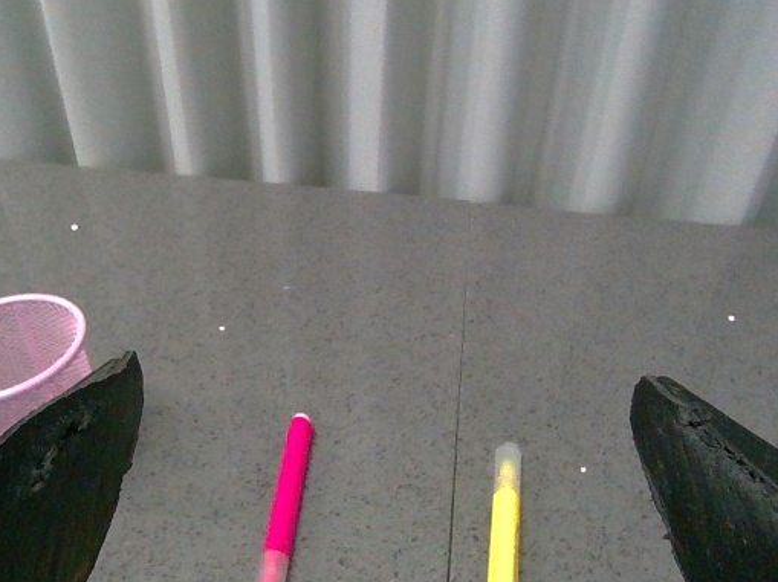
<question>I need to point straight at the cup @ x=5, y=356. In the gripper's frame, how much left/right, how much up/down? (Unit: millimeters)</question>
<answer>Left: 211mm, down: 170mm</answer>
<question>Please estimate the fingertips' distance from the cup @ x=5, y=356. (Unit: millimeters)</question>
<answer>Approx. 342mm</answer>
